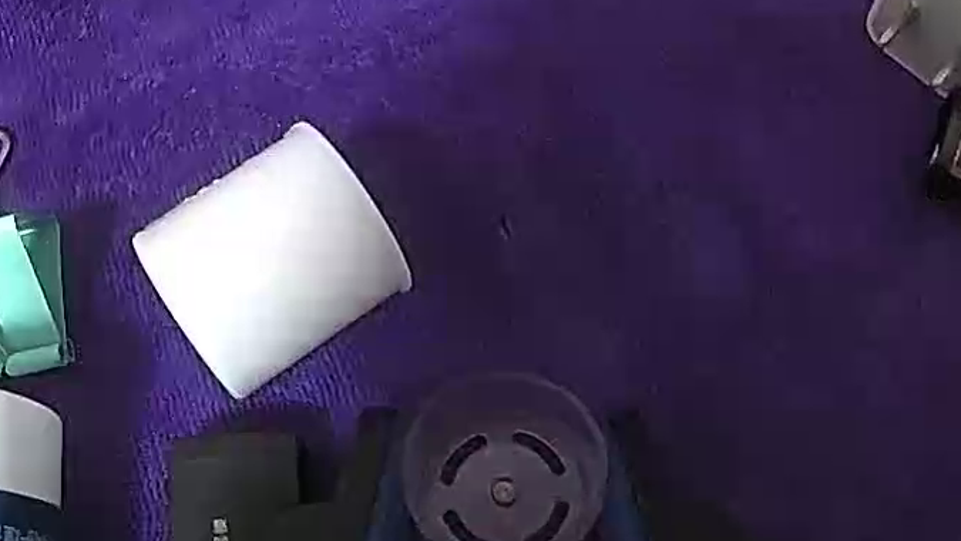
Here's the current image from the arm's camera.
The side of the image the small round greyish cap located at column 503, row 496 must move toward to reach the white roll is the left.
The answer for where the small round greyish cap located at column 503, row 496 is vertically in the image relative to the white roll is down.
